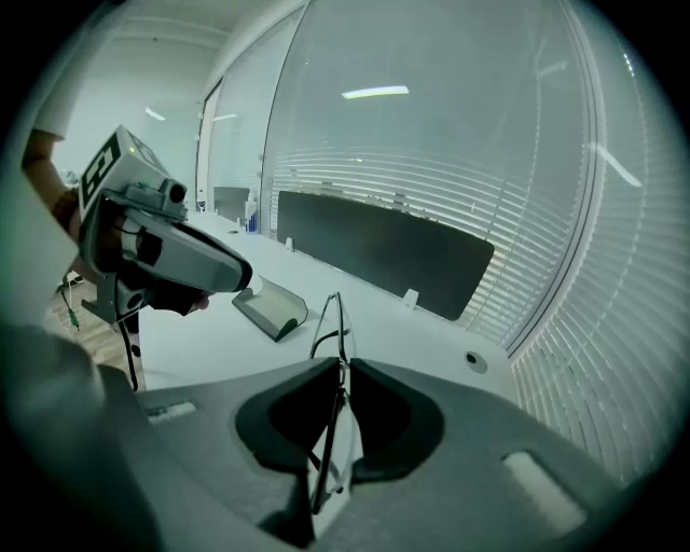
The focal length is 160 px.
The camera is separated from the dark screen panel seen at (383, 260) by 496 millimeters.
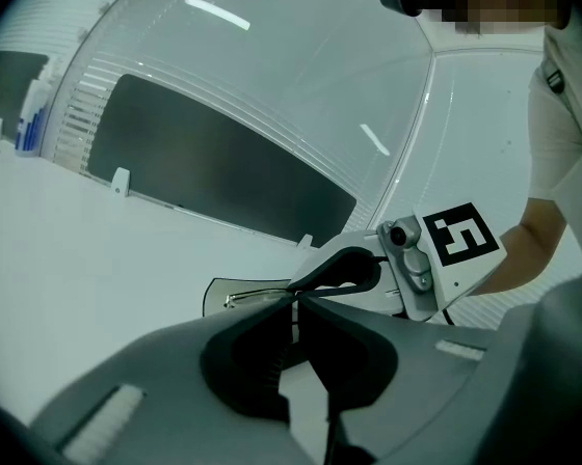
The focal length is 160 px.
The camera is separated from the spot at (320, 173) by 488 millimeters.
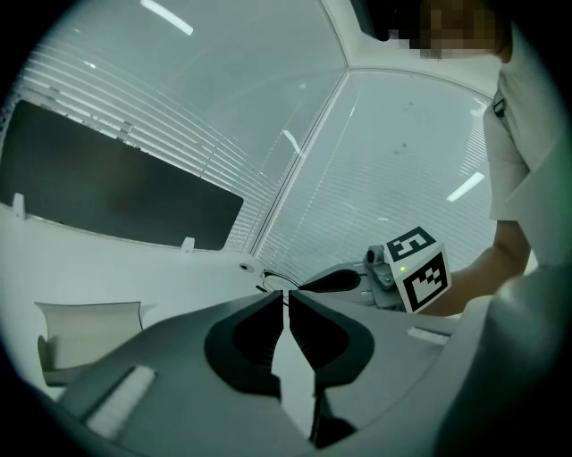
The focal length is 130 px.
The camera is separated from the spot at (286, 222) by 655 millimeters.
